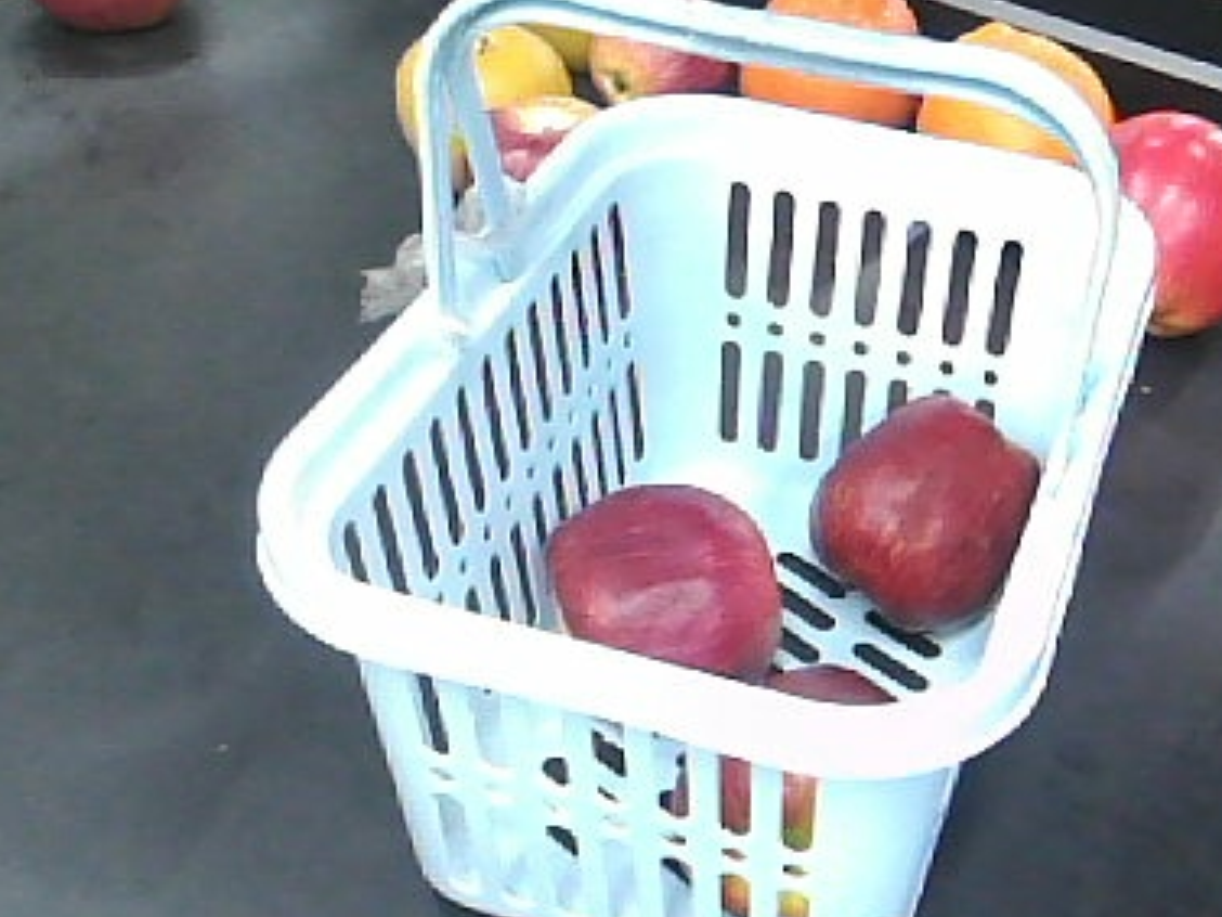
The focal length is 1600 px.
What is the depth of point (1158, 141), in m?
0.70
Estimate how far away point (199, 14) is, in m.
0.92
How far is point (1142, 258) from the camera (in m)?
0.50
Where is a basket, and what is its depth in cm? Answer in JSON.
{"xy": [719, 278], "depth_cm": 58.1}
